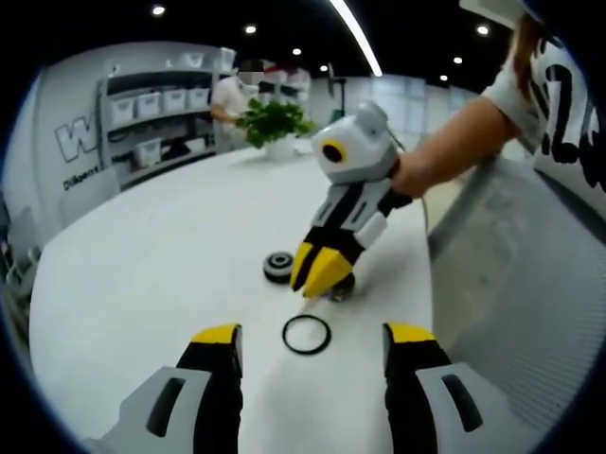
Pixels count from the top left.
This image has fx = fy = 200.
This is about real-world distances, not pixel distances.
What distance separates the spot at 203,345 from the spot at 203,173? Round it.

Looks like 33 in.

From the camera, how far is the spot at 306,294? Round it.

About 7 in from the camera.

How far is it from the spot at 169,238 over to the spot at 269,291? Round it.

10 in

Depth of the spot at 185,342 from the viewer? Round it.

Roughly 6 in.

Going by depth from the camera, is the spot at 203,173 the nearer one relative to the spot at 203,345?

nope

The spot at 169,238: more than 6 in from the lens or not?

yep

